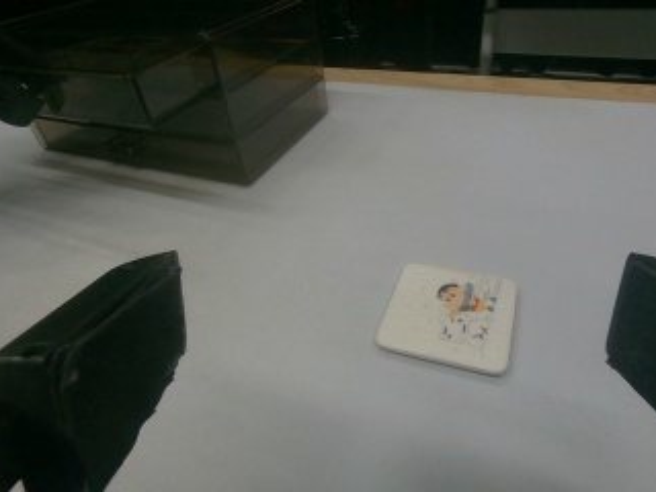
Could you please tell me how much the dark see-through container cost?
I'm afraid the photo can't tell me what the container cost.
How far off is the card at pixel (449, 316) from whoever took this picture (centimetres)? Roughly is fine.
21 centimetres.
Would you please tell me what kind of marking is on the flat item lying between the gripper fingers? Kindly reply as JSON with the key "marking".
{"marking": "cartoon figure"}
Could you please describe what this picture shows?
A square, cream-coloured tile with a cartoon print lies on a pale surface between two dark gripper fingers, with a dark, see-through plastic container behind it at the upper left.
